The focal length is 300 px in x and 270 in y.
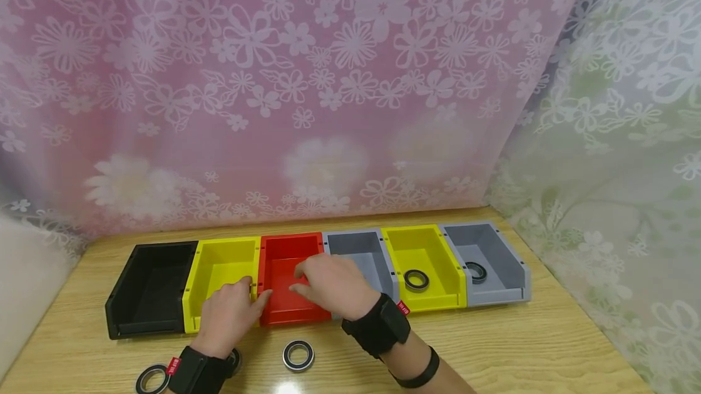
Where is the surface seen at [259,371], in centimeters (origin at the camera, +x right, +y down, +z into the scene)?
(-14.5, 31.0, 46.4)

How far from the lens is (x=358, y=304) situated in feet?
1.177

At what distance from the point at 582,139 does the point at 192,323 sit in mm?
725

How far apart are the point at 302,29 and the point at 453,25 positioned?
218 mm

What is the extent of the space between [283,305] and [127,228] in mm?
440

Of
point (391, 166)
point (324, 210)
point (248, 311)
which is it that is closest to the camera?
point (248, 311)

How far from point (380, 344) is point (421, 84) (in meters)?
0.436

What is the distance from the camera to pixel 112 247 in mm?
666

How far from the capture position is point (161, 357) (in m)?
0.469

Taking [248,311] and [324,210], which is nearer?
[248,311]

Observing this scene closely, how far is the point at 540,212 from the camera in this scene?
688 millimetres

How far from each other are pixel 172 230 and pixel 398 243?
54.9cm

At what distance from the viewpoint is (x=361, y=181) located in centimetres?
65.3

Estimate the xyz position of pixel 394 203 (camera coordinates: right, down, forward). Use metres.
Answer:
(0.102, 0.018, 0.714)

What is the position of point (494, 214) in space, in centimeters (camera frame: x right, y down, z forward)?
(37.1, 5.0, 81.2)

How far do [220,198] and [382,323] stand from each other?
0.451 m

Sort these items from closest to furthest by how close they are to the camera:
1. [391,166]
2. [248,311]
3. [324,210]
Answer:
[248,311] → [391,166] → [324,210]

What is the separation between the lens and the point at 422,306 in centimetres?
54.6

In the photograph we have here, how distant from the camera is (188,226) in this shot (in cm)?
69.2

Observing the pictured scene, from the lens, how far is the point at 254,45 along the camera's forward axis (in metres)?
0.437

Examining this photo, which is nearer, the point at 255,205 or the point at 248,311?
the point at 248,311

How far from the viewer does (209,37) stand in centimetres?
42.4
